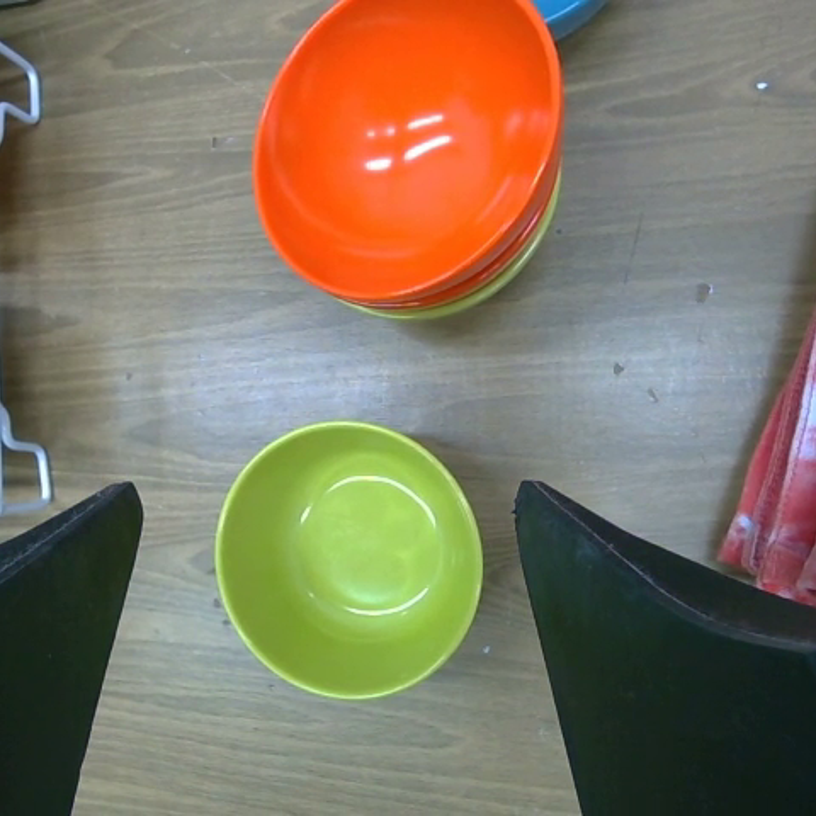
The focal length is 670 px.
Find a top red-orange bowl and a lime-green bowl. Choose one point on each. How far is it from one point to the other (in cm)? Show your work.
Top red-orange bowl: pixel (408, 135), depth ≈ 24.3 cm
Lime-green bowl: pixel (349, 553), depth ≈ 31.5 cm
Difference across the image ≈ 16.9 cm
Depth difference = 31.5 - 24.3 = 7.2 cm
Distance = √(difference across the image² + depth difference²) = √(16.9² + 7.2²) = 18.4 cm
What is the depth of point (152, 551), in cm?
35.4
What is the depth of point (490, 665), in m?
0.303
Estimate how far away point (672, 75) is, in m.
0.291
